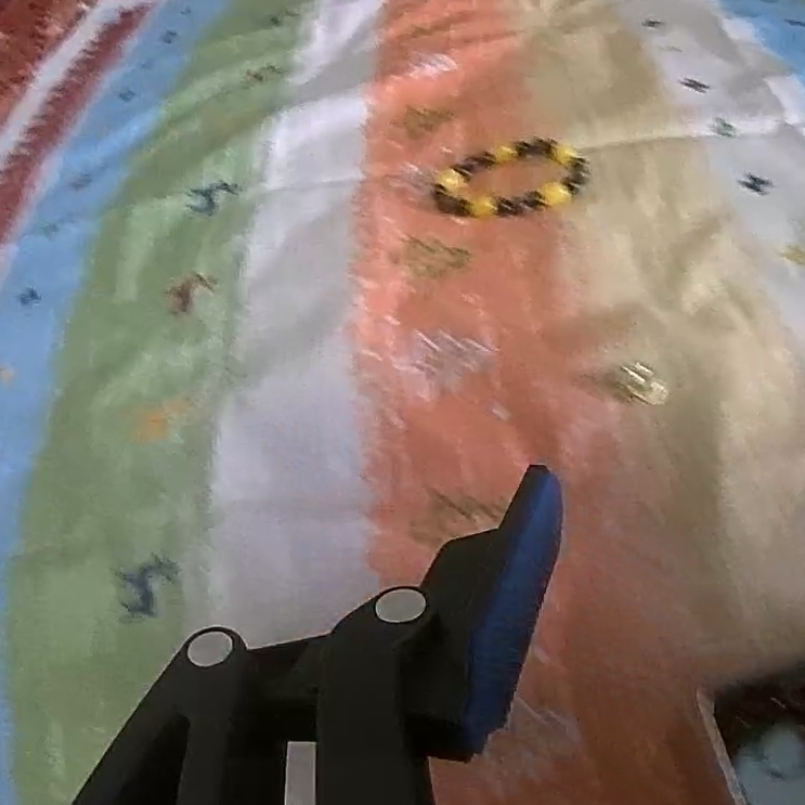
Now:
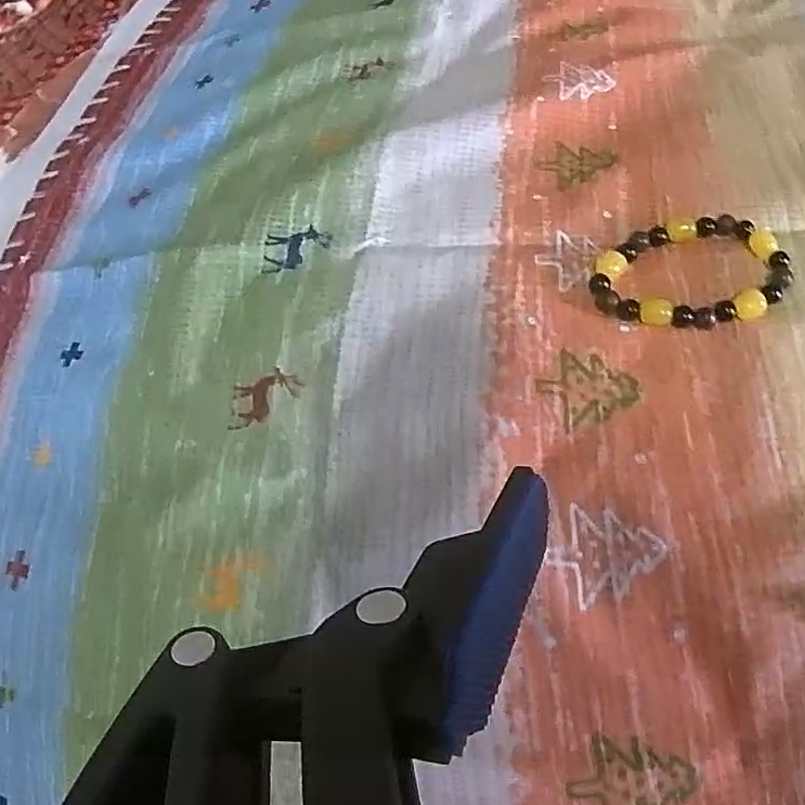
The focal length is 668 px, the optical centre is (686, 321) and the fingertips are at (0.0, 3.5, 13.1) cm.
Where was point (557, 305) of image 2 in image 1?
[407, 209]
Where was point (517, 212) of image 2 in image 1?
[377, 155]
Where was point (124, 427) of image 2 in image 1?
[75, 338]
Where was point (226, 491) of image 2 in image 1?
[156, 361]
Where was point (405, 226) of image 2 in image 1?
[293, 173]
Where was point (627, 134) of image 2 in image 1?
[463, 97]
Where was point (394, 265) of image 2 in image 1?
[285, 198]
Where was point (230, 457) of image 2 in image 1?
[159, 338]
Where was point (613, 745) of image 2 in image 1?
[446, 498]
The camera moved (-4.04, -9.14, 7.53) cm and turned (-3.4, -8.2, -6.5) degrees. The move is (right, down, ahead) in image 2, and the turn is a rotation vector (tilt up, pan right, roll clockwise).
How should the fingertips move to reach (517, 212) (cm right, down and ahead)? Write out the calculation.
In image 1: (377, 155)
Lens distortion: too large to triangulate
Depth by eye ≈ 31.5 cm
Right of the camera ≈ -8.2 cm
Down from the camera ≈ -5.3 cm
Offset = (right, down, depth) - fingertips = (-8.2, -5.3, 31.5) - (0.0, 3.5, 13.1) = (-8.2, -8.8, 18.4) cm
Would the fingertips close on that exact spot? no
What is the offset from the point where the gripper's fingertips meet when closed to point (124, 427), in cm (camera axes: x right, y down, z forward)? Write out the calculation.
In image 1: (75, 338)
Lens distortion: too large to triangulate
Depth by eye ≈ 21.6 cm
Right of the camera ≈ -25.1 cm
Down from the camera ≈ 4.7 cm
Offset = (right, down, depth) - fingertips = (-25.1, 4.7, 21.6) - (0.0, 3.5, 13.1) = (-25.1, 1.2, 8.5) cm
Would the fingertips close on that exact spot? no
